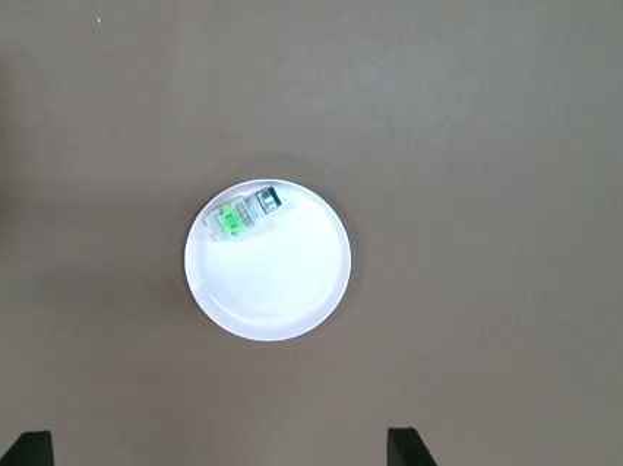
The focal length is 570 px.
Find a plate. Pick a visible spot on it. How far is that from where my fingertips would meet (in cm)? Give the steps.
Where the fingertips would meet: at (220, 440), depth ≈ 16.4 cm
Plate: at (269, 284), depth ≈ 65.0 cm
Ahead = object depth - fingertip depth = 65.0 - 16.4 = 48.6 cm
Right of the fingertips ≈ 2.5 cm
Down from the fingertips ≈ -0.3 cm
Total distance = √(ahead² + right² + down²) = √(48.6² + 2.5² + (-0.3)²) = 48.7 cm
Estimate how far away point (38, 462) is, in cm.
14.0
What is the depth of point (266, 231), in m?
0.638
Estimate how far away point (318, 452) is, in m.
0.689
